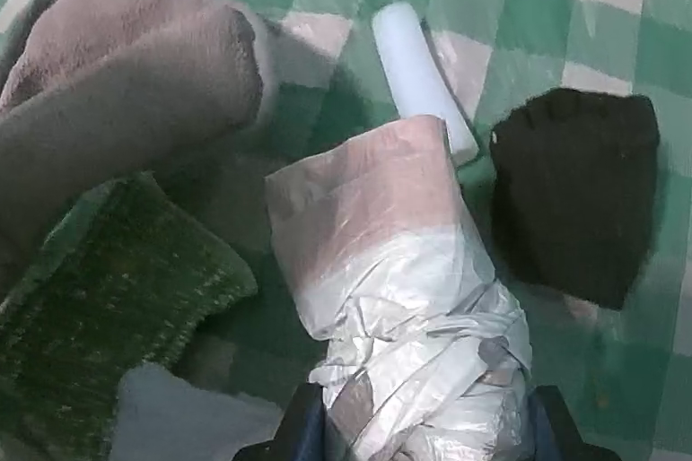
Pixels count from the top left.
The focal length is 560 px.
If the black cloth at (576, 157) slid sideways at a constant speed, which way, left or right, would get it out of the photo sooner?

right

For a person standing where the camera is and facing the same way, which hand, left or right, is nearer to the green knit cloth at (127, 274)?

left

